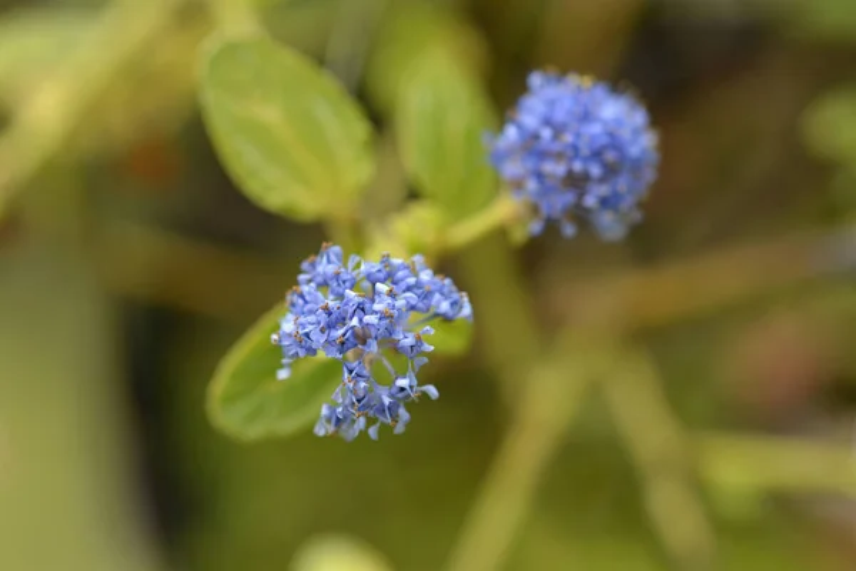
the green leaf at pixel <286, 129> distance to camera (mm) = 176
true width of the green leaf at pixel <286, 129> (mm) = 16
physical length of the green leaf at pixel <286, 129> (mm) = 25
